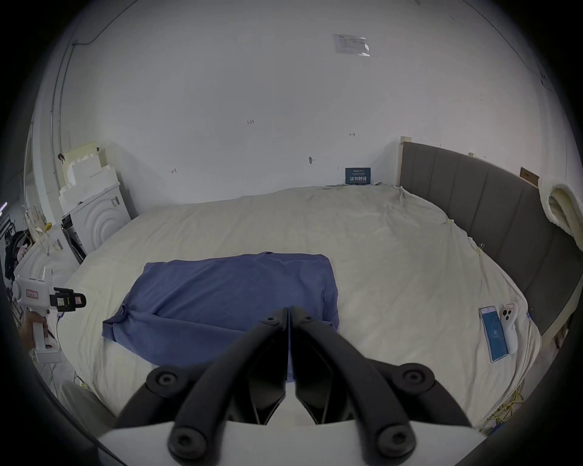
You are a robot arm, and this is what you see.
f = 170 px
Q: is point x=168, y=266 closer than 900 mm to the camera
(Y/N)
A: Y
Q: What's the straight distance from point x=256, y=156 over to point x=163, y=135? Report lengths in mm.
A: 748 mm
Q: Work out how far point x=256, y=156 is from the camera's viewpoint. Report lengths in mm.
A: 1001 mm
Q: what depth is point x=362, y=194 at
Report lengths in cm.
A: 84.9 cm
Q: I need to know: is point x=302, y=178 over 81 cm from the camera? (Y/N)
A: Y
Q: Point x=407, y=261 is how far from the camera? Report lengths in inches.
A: 16.3 in
